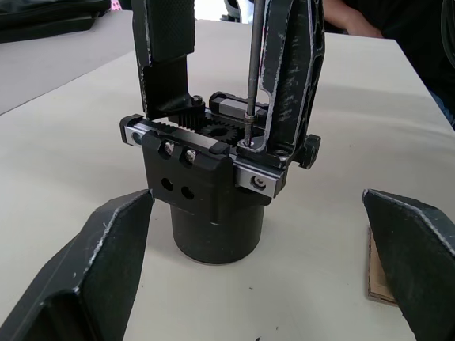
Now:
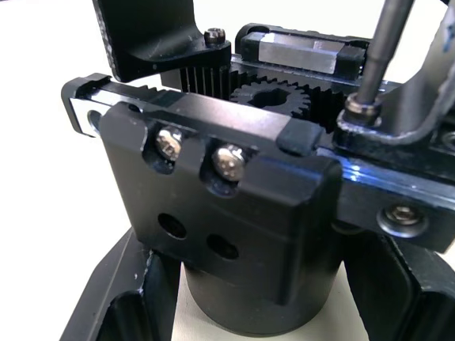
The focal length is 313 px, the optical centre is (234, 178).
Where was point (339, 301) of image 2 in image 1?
[261, 251]
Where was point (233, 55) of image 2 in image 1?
[207, 108]
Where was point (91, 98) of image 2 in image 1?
[134, 126]
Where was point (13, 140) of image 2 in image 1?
[64, 147]
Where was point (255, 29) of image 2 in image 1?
[219, 96]
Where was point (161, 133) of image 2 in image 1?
[166, 143]
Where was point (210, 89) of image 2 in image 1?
[193, 126]
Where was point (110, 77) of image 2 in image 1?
[143, 116]
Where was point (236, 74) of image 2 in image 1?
[205, 119]
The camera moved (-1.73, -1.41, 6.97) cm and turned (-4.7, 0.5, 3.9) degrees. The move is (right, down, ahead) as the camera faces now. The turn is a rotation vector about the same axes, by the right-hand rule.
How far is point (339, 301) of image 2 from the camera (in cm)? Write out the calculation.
In image 1: (261, 251)
Lens distortion: small
Corrected for the turn = (261, 251) rotated by (4.7, -0.5, -3.9) degrees = (262, 222)
Parallax in y = 222 − 301 = -79 px
Pixels from centre = 222 − 178 = 44 px
Depth = (focal length × move down − pixels from centre × move ahead) ÷ parallax = (313 × (-1.41) − 44 × 6.97) ÷ (-79) = (-441.33 − 306.68) ÷ (-79) = -748.01 ÷ (-79) = 9.5 cm
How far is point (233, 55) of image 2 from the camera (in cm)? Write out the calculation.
In image 1: (207, 108)
Lens distortion: small
Corrected for the turn = (207, 108) rotated by (4.7, -0.5, -3.9) degrees = (198, 83)
Parallax in x = 198 − 233 = -35 px
Pixels from centre = 198 − 234 = -36 px
Depth = (focal length × move right − pixels from centre × move ahead) ÷ parallax = (313 × (-1.73) − (-36) × 6.97) ÷ (-35) = (-541.49 − (-250.92)) ÷ (-35) = -290.57 ÷ (-35) = 8.3 cm
